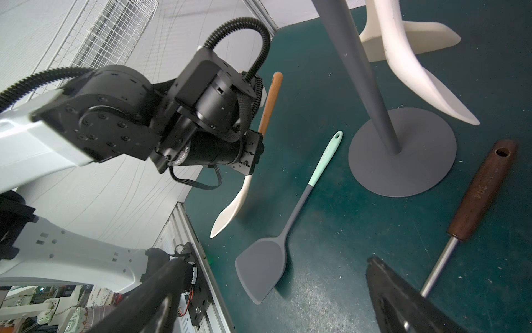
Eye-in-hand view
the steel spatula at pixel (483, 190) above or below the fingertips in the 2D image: above
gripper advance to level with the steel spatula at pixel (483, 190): 11.0 centimeters
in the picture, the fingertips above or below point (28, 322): above
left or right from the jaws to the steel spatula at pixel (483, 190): right
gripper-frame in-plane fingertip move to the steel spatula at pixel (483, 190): 23.1 centimeters to the right, 3.0 centimeters down
